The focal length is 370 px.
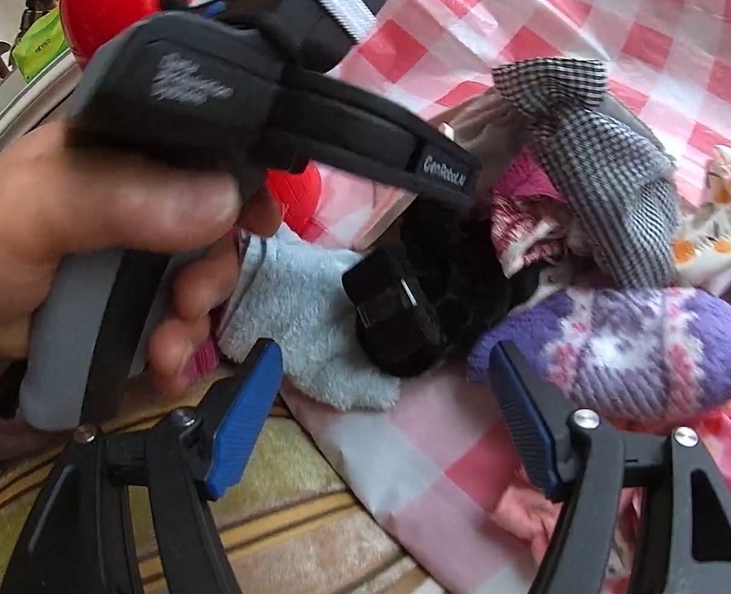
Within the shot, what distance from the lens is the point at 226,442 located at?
80mm

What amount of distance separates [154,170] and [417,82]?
1.164 feet

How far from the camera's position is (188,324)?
108 mm

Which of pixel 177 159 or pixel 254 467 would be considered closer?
pixel 177 159

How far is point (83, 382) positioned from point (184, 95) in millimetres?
94

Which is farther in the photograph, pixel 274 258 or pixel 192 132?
pixel 274 258

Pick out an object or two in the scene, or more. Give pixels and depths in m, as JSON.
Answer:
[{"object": "light blue fluffy cloth", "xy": [308, 316], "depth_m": 0.173}, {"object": "houndstooth pouch", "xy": [597, 160], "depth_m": 0.140}]

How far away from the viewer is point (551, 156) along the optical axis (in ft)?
0.511

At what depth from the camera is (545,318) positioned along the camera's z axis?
0.165 meters

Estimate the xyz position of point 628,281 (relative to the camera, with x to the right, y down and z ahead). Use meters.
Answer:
(0.134, -0.003, 0.155)

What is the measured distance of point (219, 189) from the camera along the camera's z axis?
74mm

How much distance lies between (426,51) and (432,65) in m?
0.018

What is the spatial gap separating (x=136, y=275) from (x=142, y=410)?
103 mm

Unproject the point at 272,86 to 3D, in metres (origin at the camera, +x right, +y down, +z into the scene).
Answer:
(-0.020, -0.042, 0.065)

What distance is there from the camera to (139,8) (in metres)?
0.121

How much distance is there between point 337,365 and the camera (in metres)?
0.179

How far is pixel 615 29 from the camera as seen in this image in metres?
0.276

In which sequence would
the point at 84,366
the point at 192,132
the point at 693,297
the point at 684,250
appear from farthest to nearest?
1. the point at 684,250
2. the point at 693,297
3. the point at 84,366
4. the point at 192,132
